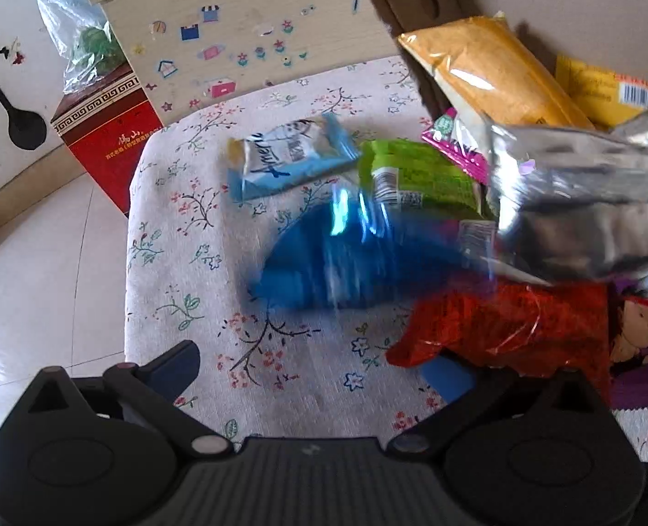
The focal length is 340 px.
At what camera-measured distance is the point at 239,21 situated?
0.244 meters

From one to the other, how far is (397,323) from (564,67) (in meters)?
0.189

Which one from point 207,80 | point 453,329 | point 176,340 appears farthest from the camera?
point 207,80

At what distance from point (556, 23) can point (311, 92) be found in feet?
0.729

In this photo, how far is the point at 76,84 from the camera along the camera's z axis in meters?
0.393

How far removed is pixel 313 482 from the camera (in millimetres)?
50

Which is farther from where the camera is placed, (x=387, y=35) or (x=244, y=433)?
(x=387, y=35)

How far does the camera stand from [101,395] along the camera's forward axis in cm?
7.6

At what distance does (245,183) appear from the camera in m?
0.210

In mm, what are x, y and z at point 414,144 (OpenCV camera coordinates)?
(58, -75, 204)

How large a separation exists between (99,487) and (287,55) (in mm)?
343

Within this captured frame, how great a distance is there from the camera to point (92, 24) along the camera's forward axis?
34.0 centimetres

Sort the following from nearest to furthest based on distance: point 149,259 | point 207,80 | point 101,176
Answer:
point 149,259 < point 207,80 < point 101,176

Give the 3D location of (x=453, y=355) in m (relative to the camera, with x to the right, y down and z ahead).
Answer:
(0.047, 0.033, 0.113)

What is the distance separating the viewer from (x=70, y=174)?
0.757 metres

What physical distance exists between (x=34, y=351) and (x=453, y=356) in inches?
30.99

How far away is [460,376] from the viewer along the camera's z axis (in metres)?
0.101

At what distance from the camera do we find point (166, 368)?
0.348ft

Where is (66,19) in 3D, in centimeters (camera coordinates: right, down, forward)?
(-40.0, -38.7, 31.4)

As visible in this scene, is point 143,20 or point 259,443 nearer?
point 259,443

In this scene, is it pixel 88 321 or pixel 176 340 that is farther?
pixel 88 321

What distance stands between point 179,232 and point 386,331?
0.147 m

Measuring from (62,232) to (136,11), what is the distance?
2.284 feet
